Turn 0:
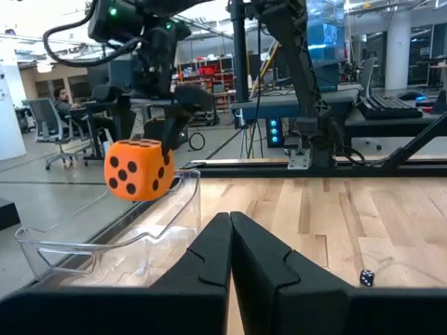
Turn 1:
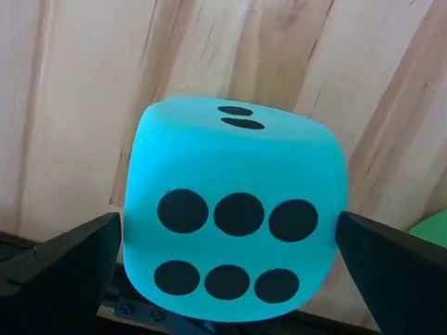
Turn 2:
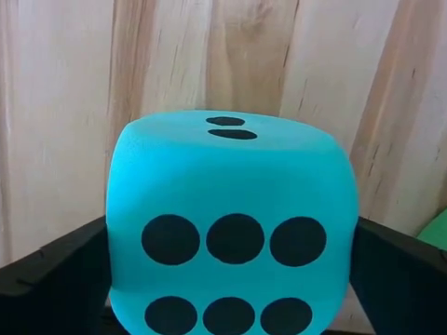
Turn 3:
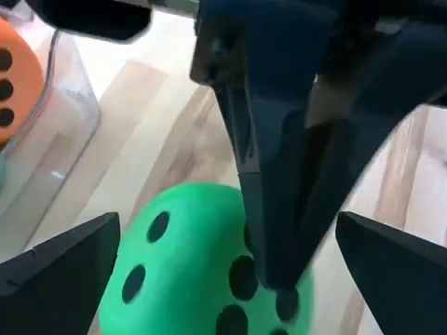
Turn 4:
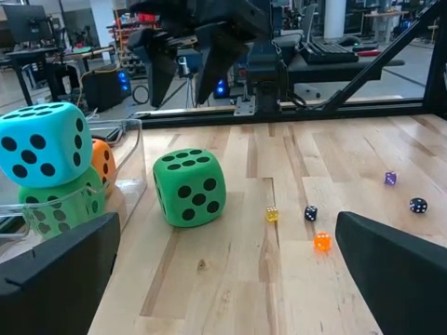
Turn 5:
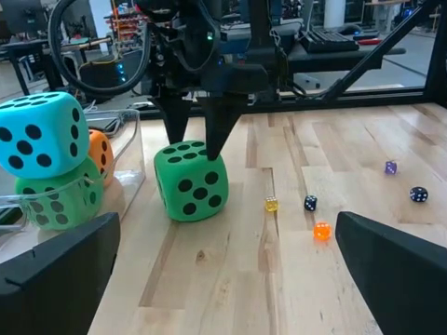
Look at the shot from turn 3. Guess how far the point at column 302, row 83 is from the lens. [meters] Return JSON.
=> {"estimate_m": 0.08}
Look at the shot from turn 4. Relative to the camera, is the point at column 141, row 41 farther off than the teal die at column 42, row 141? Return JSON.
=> {"estimate": true}
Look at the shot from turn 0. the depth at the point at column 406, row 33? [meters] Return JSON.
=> {"estimate_m": 4.60}
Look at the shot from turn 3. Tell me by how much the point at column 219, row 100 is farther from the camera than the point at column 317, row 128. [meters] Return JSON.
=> {"estimate_m": 0.03}
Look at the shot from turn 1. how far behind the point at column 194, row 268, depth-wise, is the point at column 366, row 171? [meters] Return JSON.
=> {"estimate_m": 0.08}
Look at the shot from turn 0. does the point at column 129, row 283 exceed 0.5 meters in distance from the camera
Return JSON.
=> {"estimate": false}
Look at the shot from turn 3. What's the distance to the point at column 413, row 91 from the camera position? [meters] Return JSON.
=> {"estimate_m": 0.08}
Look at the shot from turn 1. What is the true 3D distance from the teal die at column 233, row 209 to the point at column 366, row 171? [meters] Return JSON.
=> {"estimate_m": 0.12}
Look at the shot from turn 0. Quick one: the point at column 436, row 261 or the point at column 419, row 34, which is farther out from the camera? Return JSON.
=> {"estimate": "point at column 419, row 34"}
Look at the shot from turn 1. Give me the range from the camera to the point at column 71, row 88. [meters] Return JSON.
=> {"estimate_m": 0.16}
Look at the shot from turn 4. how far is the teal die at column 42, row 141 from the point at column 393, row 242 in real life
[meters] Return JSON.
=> {"estimate_m": 0.32}
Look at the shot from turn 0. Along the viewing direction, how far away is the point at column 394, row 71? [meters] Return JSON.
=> {"estimate_m": 4.72}
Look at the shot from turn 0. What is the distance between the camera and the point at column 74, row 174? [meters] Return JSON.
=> {"estimate_m": 4.19}
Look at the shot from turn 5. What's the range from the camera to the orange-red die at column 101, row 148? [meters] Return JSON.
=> {"estimate_m": 0.45}
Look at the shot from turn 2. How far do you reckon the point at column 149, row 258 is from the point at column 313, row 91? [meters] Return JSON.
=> {"estimate_m": 0.12}
